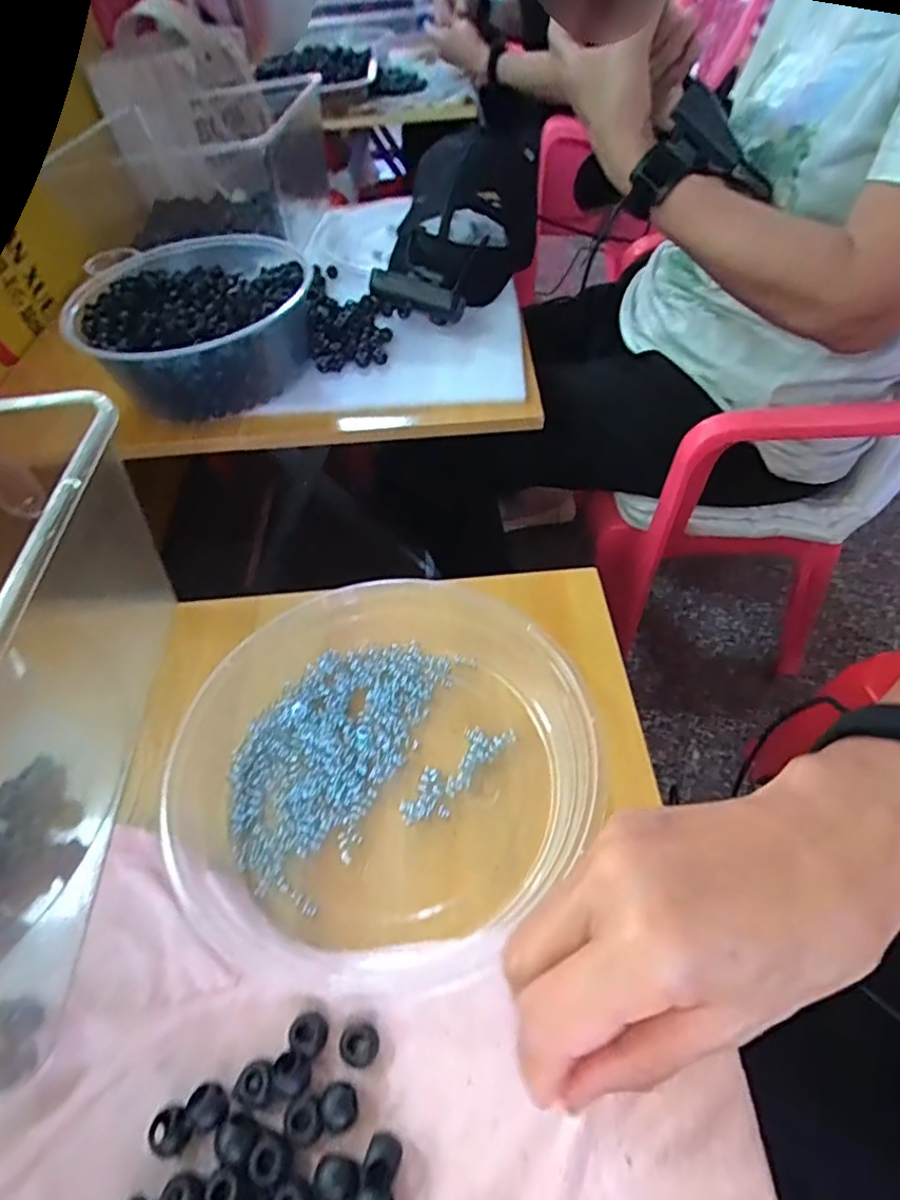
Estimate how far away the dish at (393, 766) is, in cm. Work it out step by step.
Edges: (160, 791), (603, 791)
Actual size ≈ 22.3 cm
Size in the image = 603 - 160 = 443 px
Focal length ≈ 610 px
Distance from the camera = focal length × actual size / size in the image = 610 × 22.3 / 443 = 30.7 cm
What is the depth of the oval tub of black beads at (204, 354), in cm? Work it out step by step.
Edges: (61, 329), (309, 329)
Actual size ≈ 25.1 cm
Size in the image = 309 - 61 = 248 px
Distance from the camera = focal length × actual size / size in the image = 610 × 25.1 / 248 = 61.7 cm
